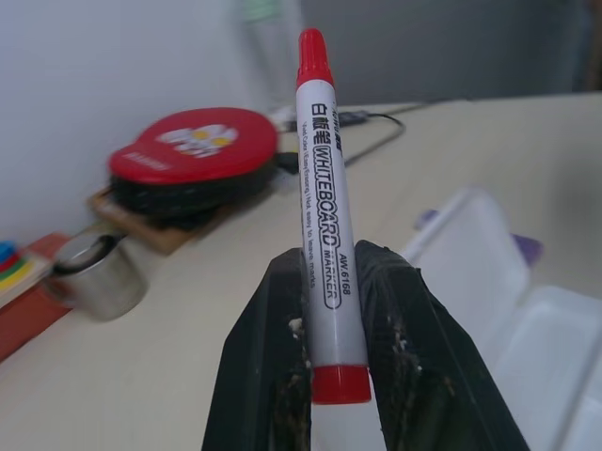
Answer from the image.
Estimate the distance between the camera and point 403,325. In cm, please. Round it.
6
Determine whether point 188,168 or point 268,136 is closer to the camera.
point 188,168
Point 534,34 is it farther from camera than point 578,308? True or false?
True.
